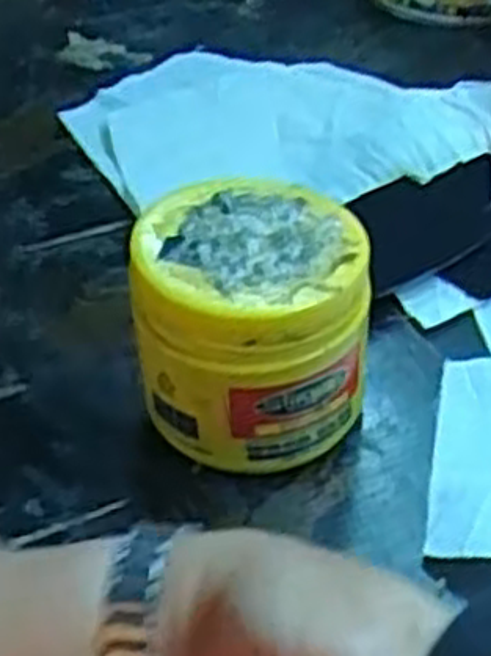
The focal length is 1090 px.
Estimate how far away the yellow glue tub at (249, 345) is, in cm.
45.4
